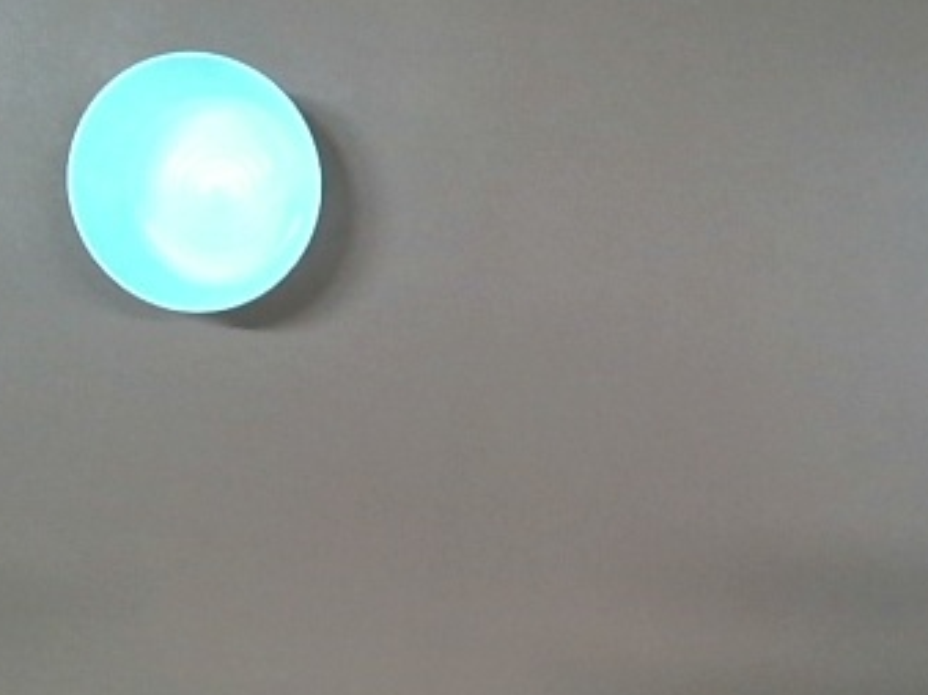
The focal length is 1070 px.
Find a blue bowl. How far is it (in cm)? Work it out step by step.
Pixel: (196, 163)
Opposite edges: (102, 89), (286, 274)
Apparent size = sqrt((286 - 102)^2 + (274 - 89)^2) = 261 px
True size ≈ 11.9 cm
Distance from the camera = focal length * true size / apparent size = 1070 * 11.9 / 261 = 48.8 cm
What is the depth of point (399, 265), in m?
0.543
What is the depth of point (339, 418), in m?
0.555
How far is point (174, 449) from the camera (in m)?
0.559
